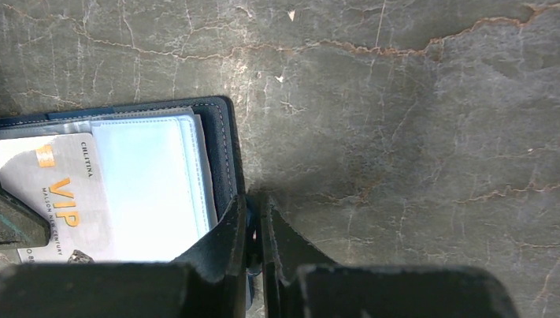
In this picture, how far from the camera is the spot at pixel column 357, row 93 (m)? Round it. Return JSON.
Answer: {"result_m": 0.13}
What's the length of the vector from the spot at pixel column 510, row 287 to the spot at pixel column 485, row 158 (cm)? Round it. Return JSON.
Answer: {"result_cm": 5}
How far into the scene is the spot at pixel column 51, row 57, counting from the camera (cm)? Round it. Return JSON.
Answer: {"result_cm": 16}
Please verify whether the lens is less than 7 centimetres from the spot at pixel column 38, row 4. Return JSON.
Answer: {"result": false}
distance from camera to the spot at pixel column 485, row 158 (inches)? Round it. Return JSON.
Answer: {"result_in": 5}
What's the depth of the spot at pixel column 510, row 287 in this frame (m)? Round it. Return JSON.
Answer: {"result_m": 0.14}
